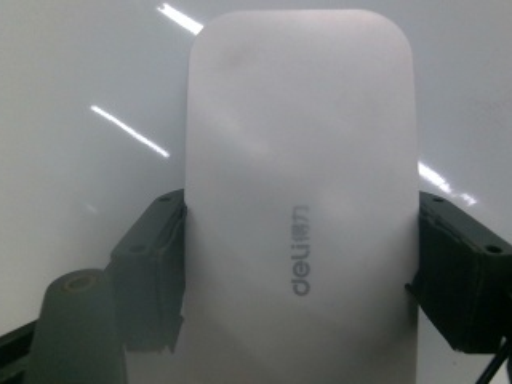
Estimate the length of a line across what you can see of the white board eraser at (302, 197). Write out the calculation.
Real size ≈ 5.8 cm
Edge pixels: (186, 197), (416, 197)
Size in the image = 416 − 186 = 230 px
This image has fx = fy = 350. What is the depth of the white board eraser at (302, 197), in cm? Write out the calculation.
Distance = focal length × real size / size in the image = 350 × 5.8 / 230 = 8.8 cm
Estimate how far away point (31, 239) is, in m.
0.127
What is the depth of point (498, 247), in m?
0.068
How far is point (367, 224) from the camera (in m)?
0.087
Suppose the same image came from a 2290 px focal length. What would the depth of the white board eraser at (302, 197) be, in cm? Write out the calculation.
Distance = focal length × real size / size in the image = 2290 × 5.8 / 230 = 57.7 cm
